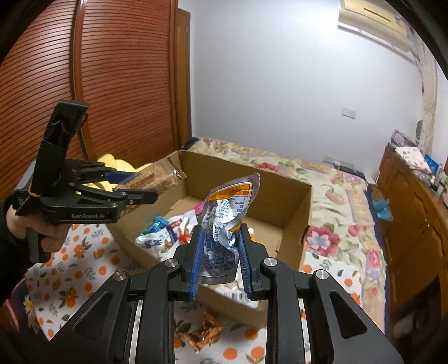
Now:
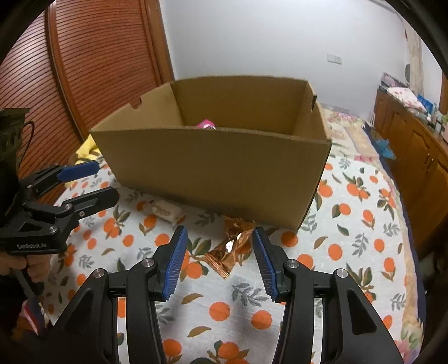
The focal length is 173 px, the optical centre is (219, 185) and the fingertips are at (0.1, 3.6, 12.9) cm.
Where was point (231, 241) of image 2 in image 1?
[205, 330]
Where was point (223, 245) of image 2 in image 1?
[199, 332]
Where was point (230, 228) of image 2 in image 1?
[206, 322]
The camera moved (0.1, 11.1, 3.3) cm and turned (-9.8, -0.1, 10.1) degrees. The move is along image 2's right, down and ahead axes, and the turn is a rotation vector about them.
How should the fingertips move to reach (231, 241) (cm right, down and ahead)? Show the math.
Match in image 1: (205, 330)
Lens distortion: too large to triangulate
Estimated depth ≈ 17.3 cm
Right of the camera ≈ 1.2 cm
Down from the camera ≈ 5.8 cm
From the fingertips = (right, down, depth) - fingertips = (1.2, 5.8, 17.3) - (0.1, 3.6, 12.9) = (1.1, 2.2, 4.4) cm
Between the fingers? no
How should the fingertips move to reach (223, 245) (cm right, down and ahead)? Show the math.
Match in image 1: (199, 332)
Lens distortion: too large to triangulate
Estimated depth ≈ 17.3 cm
Right of the camera ≈ 0.4 cm
Down from the camera ≈ 6.3 cm
From the fingertips = (right, down, depth) - fingertips = (0.4, 6.3, 17.3) - (0.1, 3.6, 12.9) = (0.3, 2.7, 4.4) cm
Between the fingers? no
